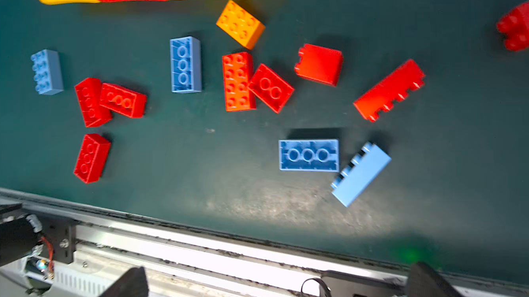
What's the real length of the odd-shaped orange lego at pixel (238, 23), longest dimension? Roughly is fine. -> 53 mm.
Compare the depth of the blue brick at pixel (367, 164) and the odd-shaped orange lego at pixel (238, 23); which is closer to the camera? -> The blue brick.
